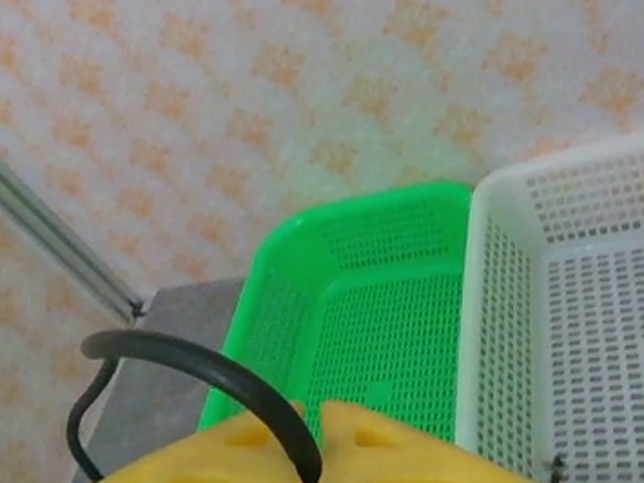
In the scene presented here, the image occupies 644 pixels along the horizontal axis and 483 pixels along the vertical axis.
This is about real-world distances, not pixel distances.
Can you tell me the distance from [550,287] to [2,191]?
2.157 ft

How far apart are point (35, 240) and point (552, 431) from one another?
0.679 metres

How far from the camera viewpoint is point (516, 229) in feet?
2.275

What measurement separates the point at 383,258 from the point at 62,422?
0.486 meters

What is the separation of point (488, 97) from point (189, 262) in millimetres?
485

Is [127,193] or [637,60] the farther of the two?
[127,193]

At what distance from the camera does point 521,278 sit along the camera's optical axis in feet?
2.221

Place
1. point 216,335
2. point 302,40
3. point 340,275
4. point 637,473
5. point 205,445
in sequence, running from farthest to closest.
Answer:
point 216,335 > point 340,275 > point 302,40 > point 637,473 > point 205,445

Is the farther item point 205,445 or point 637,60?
point 637,60

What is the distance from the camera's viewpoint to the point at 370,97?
0.679 m

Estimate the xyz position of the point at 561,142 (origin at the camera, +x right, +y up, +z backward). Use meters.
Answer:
(0.229, 0.095, -0.673)

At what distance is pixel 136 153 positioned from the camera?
0.818 metres

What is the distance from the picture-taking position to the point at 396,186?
76.6 centimetres

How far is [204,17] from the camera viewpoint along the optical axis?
64.7cm

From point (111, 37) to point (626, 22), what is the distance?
0.477 m

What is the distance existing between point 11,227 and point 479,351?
63.5cm

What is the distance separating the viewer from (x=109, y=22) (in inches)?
26.62

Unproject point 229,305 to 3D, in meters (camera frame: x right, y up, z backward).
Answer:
(-0.119, -0.081, -0.926)

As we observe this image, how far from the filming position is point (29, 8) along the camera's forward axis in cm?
68.3

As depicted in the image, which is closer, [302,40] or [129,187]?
[302,40]

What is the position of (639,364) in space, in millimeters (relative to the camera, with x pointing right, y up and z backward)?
(269, -103, -613)

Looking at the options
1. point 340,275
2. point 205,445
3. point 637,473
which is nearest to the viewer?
point 205,445

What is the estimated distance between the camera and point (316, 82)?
68.0 centimetres
